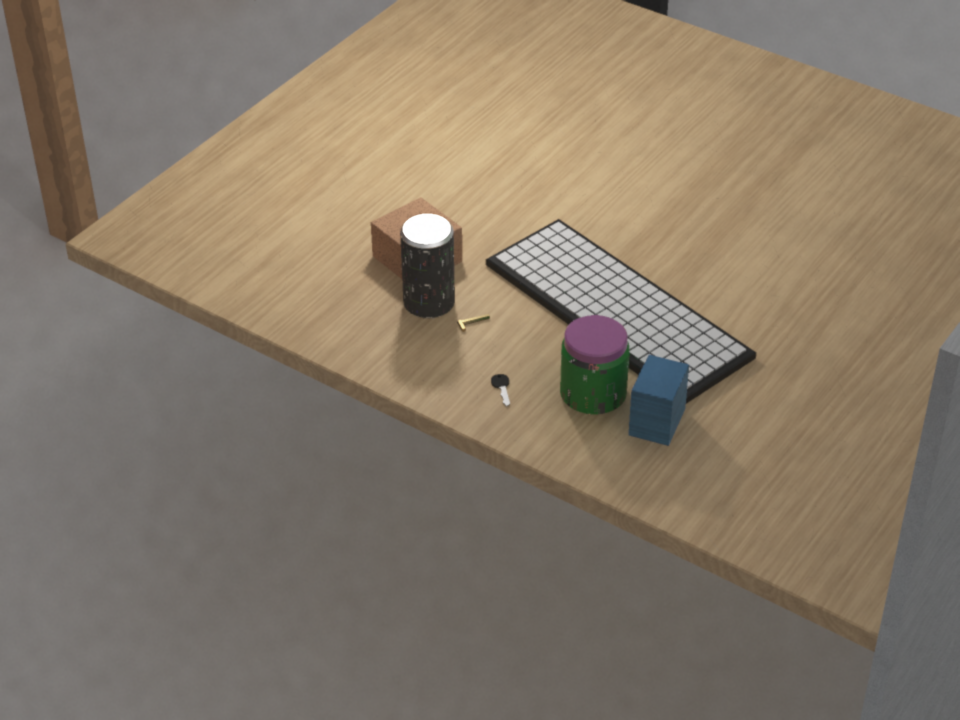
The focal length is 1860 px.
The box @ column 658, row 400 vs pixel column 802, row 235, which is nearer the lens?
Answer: box @ column 658, row 400
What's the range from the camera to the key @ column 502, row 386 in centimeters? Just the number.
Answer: 225
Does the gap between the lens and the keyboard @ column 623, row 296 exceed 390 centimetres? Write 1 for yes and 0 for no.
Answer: 0
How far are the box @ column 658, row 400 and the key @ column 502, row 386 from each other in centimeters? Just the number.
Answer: 21
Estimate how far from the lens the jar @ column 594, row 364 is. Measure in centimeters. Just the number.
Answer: 216
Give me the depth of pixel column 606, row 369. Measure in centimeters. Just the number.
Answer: 216
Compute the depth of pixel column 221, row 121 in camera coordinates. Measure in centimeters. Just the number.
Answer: 408
